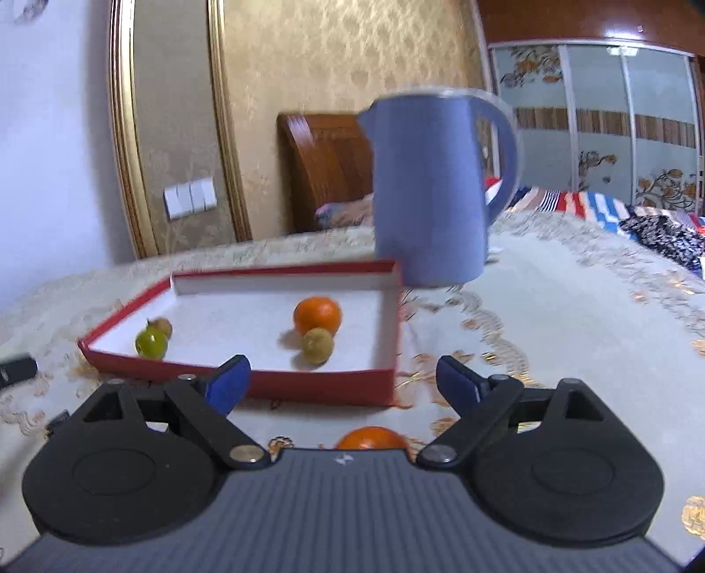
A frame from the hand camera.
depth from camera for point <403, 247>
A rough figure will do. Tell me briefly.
Roughly 39 cm.
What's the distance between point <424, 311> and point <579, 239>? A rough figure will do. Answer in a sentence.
It comes to 39 cm.
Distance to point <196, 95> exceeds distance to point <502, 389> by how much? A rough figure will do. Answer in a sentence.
The gap is 82 cm.
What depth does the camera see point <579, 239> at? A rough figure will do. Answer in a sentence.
It's roughly 48 cm from the lens.
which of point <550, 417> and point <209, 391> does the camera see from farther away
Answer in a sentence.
I'd go with point <209, 391>.
